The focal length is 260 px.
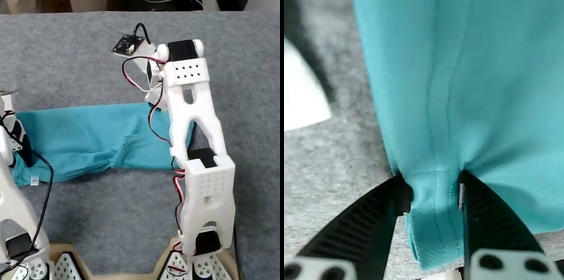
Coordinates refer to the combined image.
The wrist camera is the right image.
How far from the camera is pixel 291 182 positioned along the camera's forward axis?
10.8 cm

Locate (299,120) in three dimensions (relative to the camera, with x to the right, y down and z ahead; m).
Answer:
(-0.037, -0.006, 0.078)

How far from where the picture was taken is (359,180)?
115 millimetres

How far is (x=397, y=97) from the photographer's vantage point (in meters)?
0.083

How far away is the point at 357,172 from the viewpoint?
110 mm

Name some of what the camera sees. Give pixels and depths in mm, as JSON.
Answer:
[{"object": "teal shirt", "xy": [502, 105], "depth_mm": 93}]

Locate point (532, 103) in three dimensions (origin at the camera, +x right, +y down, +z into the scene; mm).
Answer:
(38, -13, 95)

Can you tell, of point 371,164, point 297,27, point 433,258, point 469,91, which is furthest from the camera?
point 433,258

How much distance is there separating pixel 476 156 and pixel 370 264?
0.058m

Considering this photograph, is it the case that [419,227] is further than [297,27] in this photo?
Yes

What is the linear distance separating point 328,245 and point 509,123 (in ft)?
0.246

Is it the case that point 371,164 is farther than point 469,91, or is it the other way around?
point 371,164

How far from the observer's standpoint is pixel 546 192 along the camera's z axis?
0.460 feet

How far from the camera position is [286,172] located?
0.102 meters

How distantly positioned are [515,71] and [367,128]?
53mm

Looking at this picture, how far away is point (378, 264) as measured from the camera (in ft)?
0.305

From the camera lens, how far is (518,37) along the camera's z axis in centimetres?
7.6

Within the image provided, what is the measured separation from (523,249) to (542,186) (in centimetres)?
6.2
